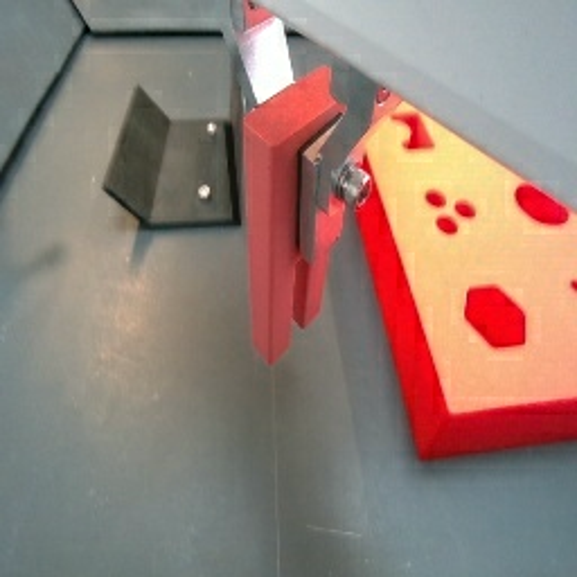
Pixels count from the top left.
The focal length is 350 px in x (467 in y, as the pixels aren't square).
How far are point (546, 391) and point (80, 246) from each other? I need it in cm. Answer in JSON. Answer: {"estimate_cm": 32.9}
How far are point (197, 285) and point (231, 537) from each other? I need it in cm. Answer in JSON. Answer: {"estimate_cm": 13.8}
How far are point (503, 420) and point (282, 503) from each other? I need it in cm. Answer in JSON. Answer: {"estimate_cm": 12.3}
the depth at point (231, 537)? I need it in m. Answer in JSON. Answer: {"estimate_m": 0.188}
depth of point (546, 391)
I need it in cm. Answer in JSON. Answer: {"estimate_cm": 17.6}
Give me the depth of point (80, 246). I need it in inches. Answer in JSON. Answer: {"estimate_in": 11.4}
